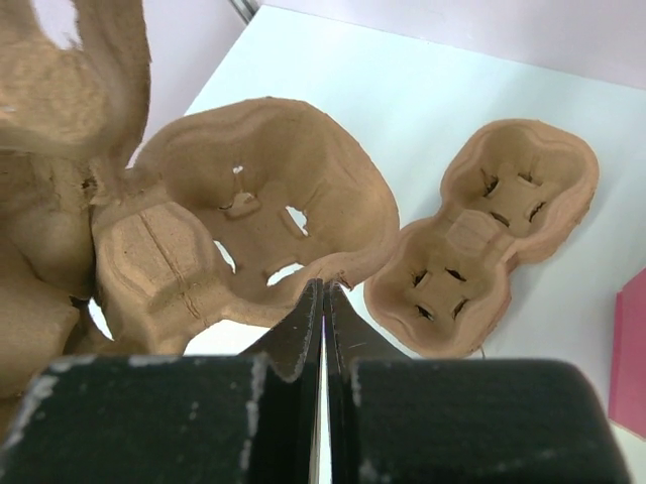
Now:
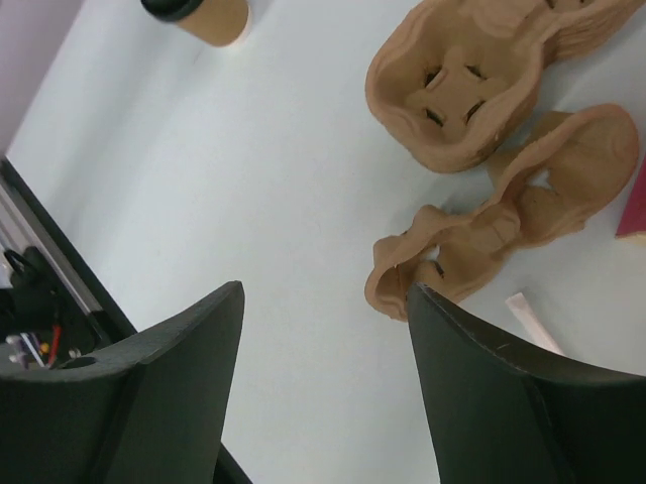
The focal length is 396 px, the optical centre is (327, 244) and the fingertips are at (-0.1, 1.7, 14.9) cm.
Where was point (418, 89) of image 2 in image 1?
[409, 288]
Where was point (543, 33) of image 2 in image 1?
[504, 255]
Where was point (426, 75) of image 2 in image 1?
[414, 277]
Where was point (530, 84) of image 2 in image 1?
[501, 296]
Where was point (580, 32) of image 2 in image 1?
[534, 250]
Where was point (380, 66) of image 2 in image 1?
[375, 277]
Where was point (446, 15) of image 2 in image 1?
[424, 235]
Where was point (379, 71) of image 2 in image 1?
[374, 281]
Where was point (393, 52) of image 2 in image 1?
[384, 265]
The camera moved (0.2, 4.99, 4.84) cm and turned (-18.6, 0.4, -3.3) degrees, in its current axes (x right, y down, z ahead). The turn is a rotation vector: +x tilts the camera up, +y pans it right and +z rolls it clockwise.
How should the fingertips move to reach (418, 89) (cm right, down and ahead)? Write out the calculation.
Match in image 1: (409, 288)
Lens distortion: small
With the camera's turn undone = (409, 288) rotated by (18.6, -0.4, 3.3) degrees = (408, 163)
Parallax in y = 163 − 89 = 74 px
Pixels from centre = 163 − 244 = -81 px
Depth = (focal length × move down − pixels from centre × move ahead) ÷ parallax = (396 × 4.99 − (-81) × 4.84) ÷ 74 = (1976.04 − (-392.04)) ÷ 74 = 2368.08 ÷ 74 = 32.0 cm
Right of the camera ≈ 7.4 cm
Down from the camera ≈ -12.7 cm
Offset = (right, down, depth) − fingertips = (7.4, -12.7, 32.0) − (-0.1, 1.7, 14.9) = (7.5, -14.4, 17.1) cm
Would closing now pinch that exact spot? no
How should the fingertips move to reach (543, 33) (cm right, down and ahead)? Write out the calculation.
Match in image 1: (504, 255)
Lens distortion: small
With the camera's turn undone = (504, 255) rotated by (18.6, -0.4, 3.3) degrees = (511, 134)
Parallax in y = 134 − 33 = 101 px
Pixels from centre = 134 − 244 = -110 px
Depth = (focal length × move down − pixels from centre × move ahead) ÷ parallax = (396 × 4.99 − (-110) × 4.84) ÷ 101 = (1976.04 − (-532.4)) ÷ 101 = 2508.44 ÷ 101 = 24.8 cm
Right of the camera ≈ 13.7 cm
Down from the camera ≈ -13.4 cm
Offset = (right, down, depth) − fingertips = (13.7, -13.4, 24.8) − (-0.1, 1.7, 14.9) = (13.8, -15.1, 9.9) cm
Would closing now pinch that exact spot? no
